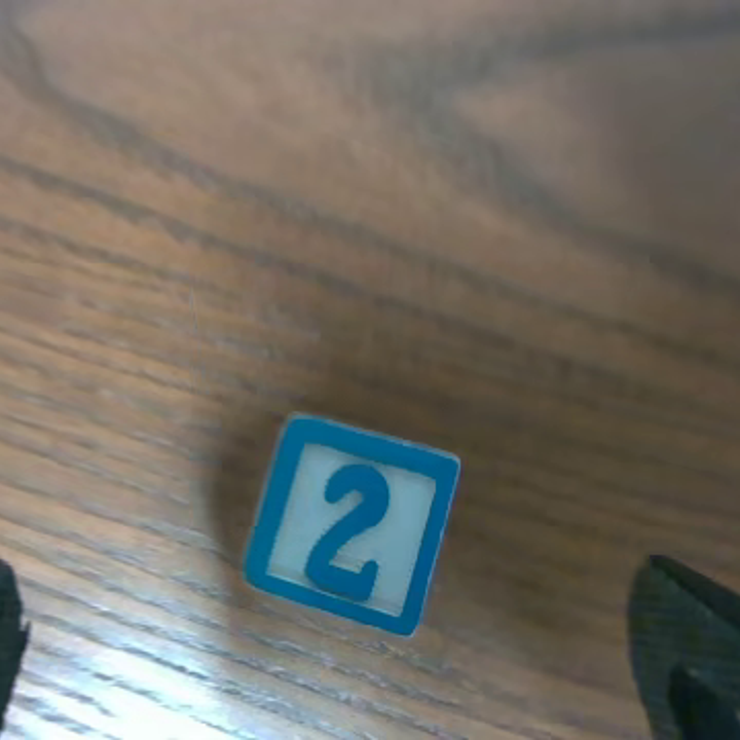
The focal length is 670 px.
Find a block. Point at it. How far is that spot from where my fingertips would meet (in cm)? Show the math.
Where the fingertips would meet: at (312, 612), depth ≈ 9.5 cm
Block: at (346, 541), depth ≈ 10.7 cm
Forward = object depth - fingertip depth = 10.7 - 9.5 = 1.2 cm
Right of the fingertips ≈ 0.5 cm
Down from the fingertips ≈ -0.7 cm
Total distance = √(forward² + right² + down²) = √(1.2² + 0.5² + (-0.7)²) = 1.5 cm
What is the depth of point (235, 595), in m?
0.14
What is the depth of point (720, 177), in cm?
14.4
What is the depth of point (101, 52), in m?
0.17
